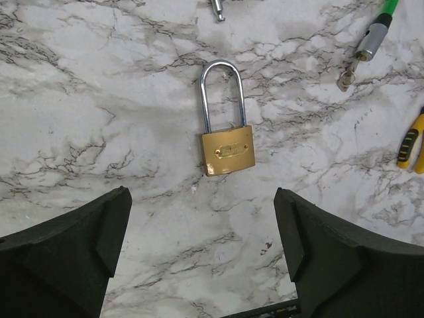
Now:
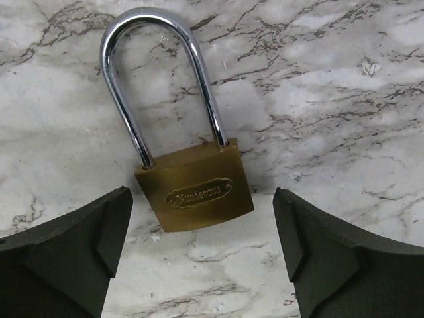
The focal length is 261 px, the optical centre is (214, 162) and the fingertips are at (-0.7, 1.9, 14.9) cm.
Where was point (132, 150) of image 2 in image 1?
[196, 125]
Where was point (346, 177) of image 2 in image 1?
[293, 156]
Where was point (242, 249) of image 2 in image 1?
[241, 201]
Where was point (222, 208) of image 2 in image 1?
[241, 161]
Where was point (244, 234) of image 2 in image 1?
[244, 189]
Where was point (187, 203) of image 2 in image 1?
[225, 154]
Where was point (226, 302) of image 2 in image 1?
[225, 251]
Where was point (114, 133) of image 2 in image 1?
[190, 115]
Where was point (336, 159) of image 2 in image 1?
[288, 144]
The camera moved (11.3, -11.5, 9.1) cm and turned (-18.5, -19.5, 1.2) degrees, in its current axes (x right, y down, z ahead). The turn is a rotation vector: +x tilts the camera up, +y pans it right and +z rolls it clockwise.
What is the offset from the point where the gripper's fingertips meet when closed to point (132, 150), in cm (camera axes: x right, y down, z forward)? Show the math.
Match in image 1: (196, 125)
Lens distortion: small
With the camera's turn undone = (196, 125) rotated by (18.5, 19.5, -1.2) degrees = (289, 27)
Disparity in x = 289 - 132 = 157 px
Pixels from centre = 289 - 214 = 75 px
Depth = (focal length · move right - pixels from centre · move ahead) / disparity = (261 · 11.3 - 75 · 9.1) / 157 = (2949.3 - 682.5) / 157 = 2266.8 / 157 = 14.4 cm
Right of the camera = (x - centre x) · depth / focal length = (132 - 214) · 14.4 / 261 = -4.5 cm
Down from the camera = (y - centre y) · depth / focal length = (150 - 162) · 14.4 / 261 = -0.7 cm
Offset = (right, down, depth) - fingertips = (-4.5, -0.7, 14.4) - (-0.7, 1.9, 14.9) = (-3.8, -2.6, -0.5) cm
Is that point where the fingertips would close? no
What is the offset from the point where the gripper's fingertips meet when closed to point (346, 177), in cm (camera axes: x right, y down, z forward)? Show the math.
Match in image 1: (293, 156)
Lens distortion: small
With the camera's turn undone = (293, 156) rotated by (18.5, 19.5, -1.2) degrees = (416, 53)
Disparity in y = 53 - 177 = -124 px
Pixels from centre = 53 - 162 = -109 px
Depth = (focal length · move down - pixels from centre · move ahead) / disparity = (261 · (-11.5) - (-109) · 9.1) / (-124) = (-3001.5 - (-991.9)) / (-124) = -2009.6 / (-124) = 16.2 cm
Right of the camera = (x - centre x) · depth / focal length = (346 - 214) · 16.2 / 261 = 8.2 cm
Down from the camera = (y - centre y) · depth / focal length = (177 - 162) · 16.2 / 261 = 0.9 cm
Offset = (right, down, depth) - fingertips = (8.2, 0.9, 16.2) - (-0.7, 1.9, 14.9) = (8.9, -1.0, 1.3) cm
Is that point where the fingertips would close? no
